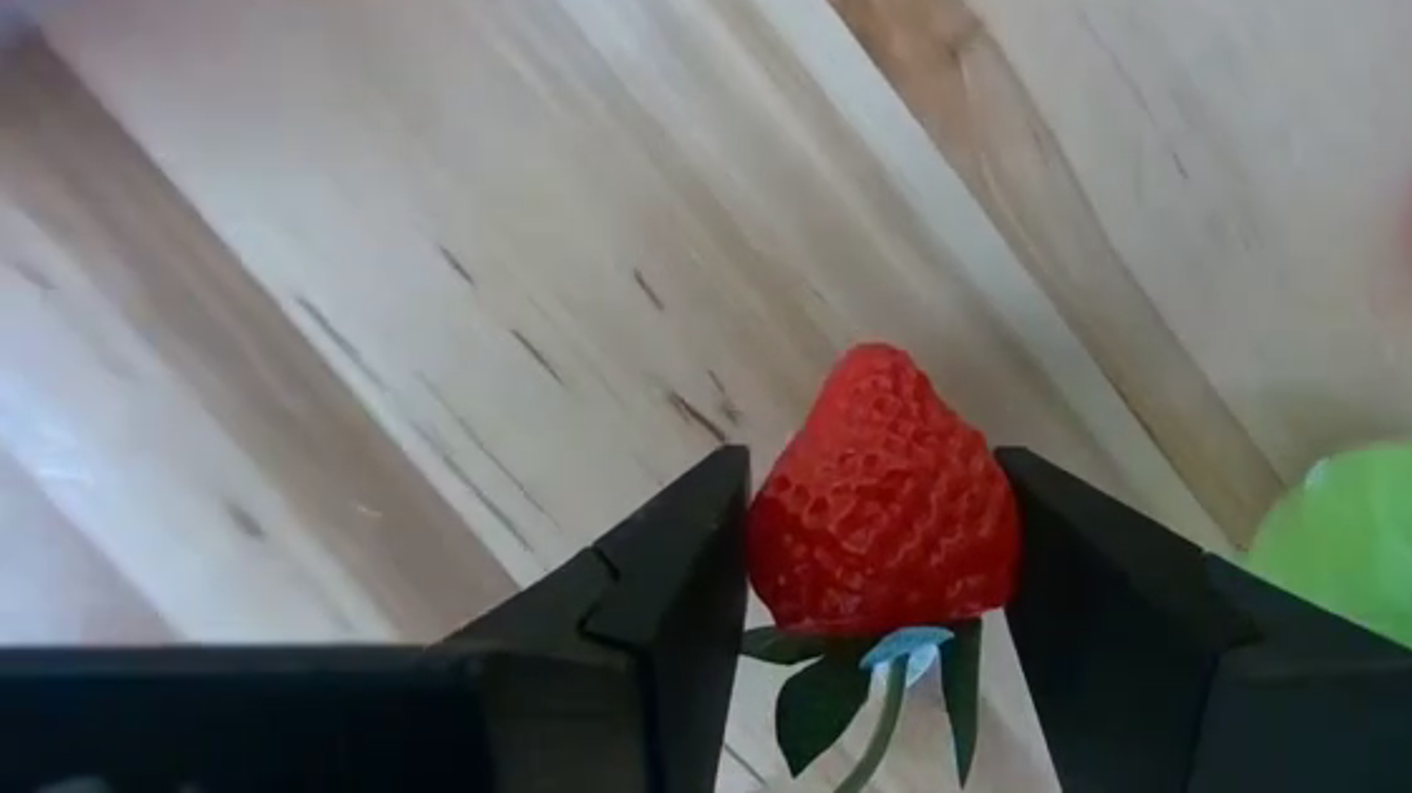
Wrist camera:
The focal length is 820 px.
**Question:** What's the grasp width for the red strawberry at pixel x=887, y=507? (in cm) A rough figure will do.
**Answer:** Approximately 3 cm.

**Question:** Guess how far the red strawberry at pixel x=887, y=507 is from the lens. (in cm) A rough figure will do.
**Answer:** Approximately 9 cm.

